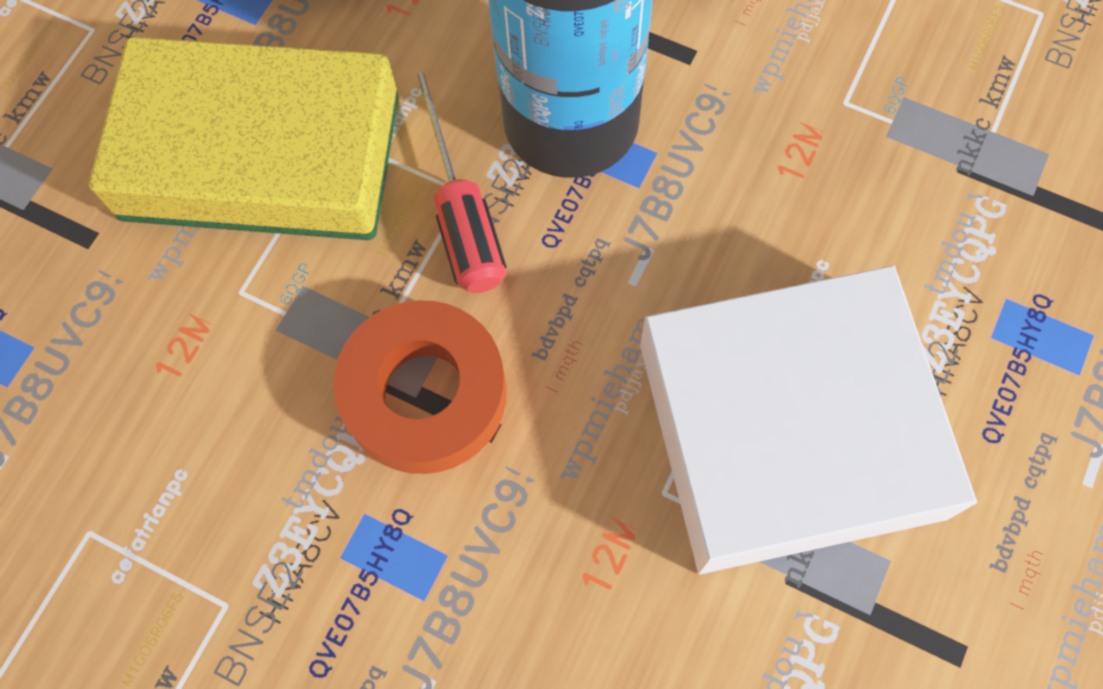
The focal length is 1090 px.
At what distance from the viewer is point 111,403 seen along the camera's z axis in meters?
0.44

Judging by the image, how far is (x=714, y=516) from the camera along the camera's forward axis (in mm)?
384

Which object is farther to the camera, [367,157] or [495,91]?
[495,91]

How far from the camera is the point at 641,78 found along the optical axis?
432 millimetres

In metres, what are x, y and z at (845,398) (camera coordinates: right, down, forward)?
(0.107, 0.020, 0.397)

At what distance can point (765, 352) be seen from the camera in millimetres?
404

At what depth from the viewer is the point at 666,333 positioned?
0.41 meters

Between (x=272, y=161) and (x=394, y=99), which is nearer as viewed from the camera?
(x=272, y=161)

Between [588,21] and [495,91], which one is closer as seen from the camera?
[588,21]

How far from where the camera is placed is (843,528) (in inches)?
15.02

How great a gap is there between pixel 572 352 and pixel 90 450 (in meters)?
0.20

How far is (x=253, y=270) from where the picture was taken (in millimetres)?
458

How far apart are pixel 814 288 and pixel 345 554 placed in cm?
20.5

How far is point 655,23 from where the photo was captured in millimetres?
495

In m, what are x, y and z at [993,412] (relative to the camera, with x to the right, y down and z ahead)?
(0.174, 0.027, 0.430)

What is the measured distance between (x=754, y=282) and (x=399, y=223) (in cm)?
15.1

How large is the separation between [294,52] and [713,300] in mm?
203
